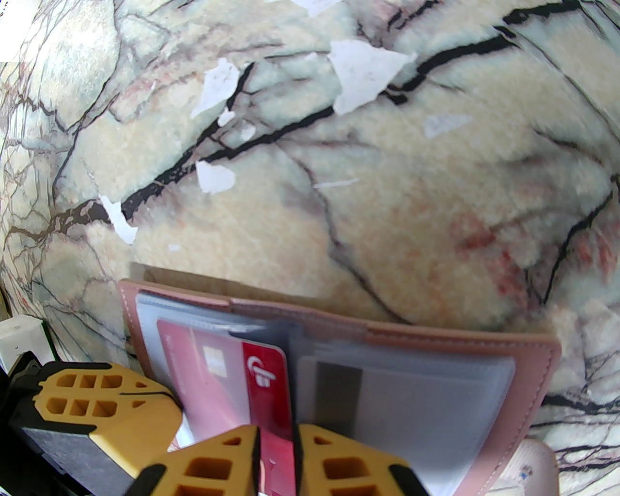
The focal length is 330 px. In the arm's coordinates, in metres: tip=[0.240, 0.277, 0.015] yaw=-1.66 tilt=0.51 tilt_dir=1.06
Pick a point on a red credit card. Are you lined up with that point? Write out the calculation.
Red credit card: at (218, 373)
Spot straight below the gripper: (290, 407)
Offset right in the picture: about -0.027 m
Offset up in the picture: about 0.004 m
Picture right, in the arm's axes = (cos(yaw), sin(yaw)) = (cos(-1.66), sin(-1.66)) = (-0.089, -0.996)
Picture up, in the arm's axes = (-sin(yaw), cos(yaw)) = (0.996, -0.089)
Move = offset right * picture right + offset up * picture up = -0.027 * (-0.089, -0.996) + 0.004 * (0.996, -0.089) = (0.006, 0.027) m
Target = tip + move = (0.240, 0.277) + (0.006, 0.027) = (0.246, 0.304) m
Distance to move = sqrt(0.006^2 + 0.027^2) = 0.028 m
Lined up (within 0.02 m)? 0.028 >= 0.02, so no
